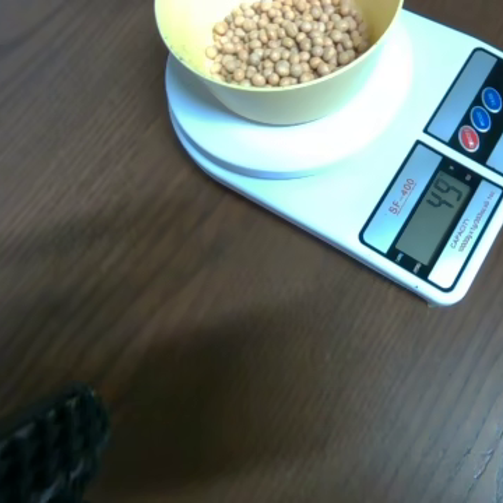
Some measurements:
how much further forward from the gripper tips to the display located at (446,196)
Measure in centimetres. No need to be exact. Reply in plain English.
16cm or so.
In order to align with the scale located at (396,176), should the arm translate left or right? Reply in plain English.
From what I can see, right.
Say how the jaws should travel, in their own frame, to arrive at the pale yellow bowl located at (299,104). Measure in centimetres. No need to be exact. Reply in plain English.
The fingertips need to go 1cm left, 4cm up and 15cm forward.
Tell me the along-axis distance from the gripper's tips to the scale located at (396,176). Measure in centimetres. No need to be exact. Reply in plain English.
Approximately 17cm.
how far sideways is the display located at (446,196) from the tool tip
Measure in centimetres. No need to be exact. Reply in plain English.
Maybe 7cm right.
